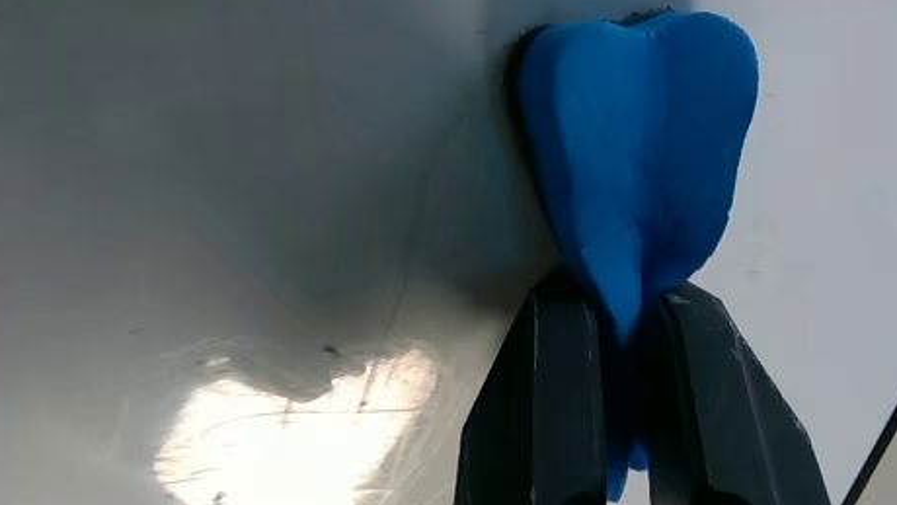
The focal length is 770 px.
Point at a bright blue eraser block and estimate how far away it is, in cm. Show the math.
Pixel: (636, 114)
Edges: (632, 26), (661, 293)
Size in pixels = √((661 - 632)² + (293 - 26)²) = 269 px
Real size ≈ 3.9 cm
Depth = focal length × real size / size in pixels = 770 × 3.9 / 269 = 11.2 cm
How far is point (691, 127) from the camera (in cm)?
11.1
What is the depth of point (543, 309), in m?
0.11
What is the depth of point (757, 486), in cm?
8.1
